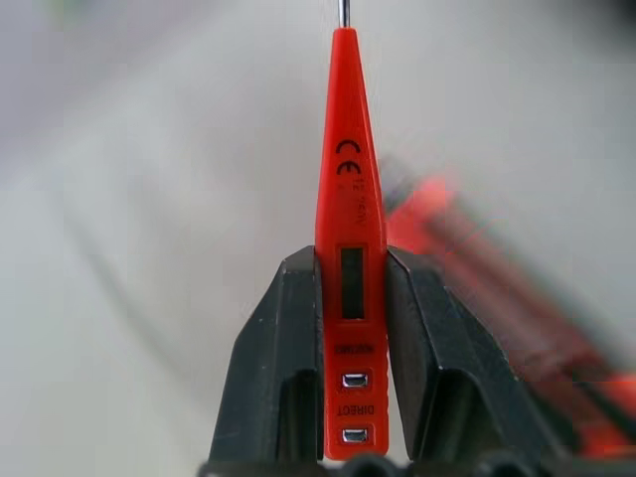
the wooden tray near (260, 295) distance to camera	Not visible
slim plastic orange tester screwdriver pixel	(350, 249)
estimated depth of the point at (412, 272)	8.0 cm
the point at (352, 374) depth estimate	9.0 cm
